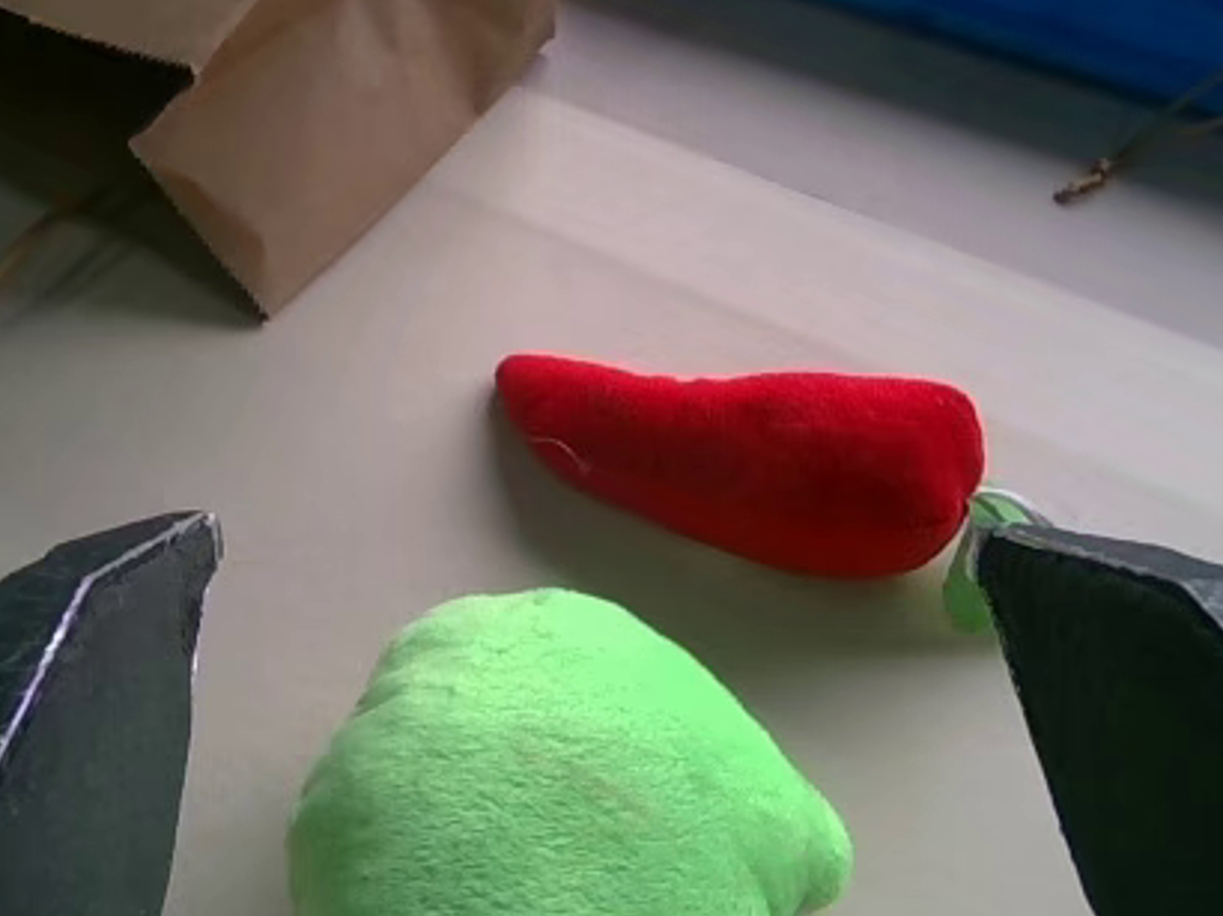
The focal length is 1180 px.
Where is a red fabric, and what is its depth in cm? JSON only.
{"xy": [809, 472], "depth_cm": 21.8}
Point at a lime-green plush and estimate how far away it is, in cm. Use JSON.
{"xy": [559, 851], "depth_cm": 14.4}
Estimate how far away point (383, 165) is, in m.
0.305
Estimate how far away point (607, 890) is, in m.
0.142
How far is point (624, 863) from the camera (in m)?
0.145
